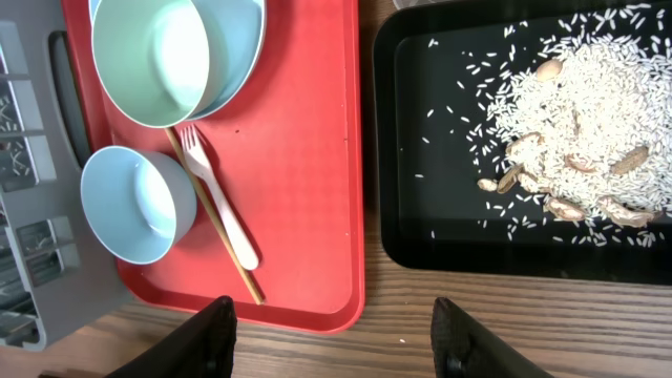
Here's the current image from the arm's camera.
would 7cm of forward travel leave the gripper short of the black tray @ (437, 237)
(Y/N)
Y
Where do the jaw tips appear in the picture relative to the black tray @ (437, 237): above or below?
below
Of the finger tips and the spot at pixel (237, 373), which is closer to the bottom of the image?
the spot at pixel (237, 373)
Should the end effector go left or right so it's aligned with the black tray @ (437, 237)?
right
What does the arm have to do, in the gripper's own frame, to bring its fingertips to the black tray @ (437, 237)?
right: 8.8cm, down: 8.8cm, forward: 17.6cm
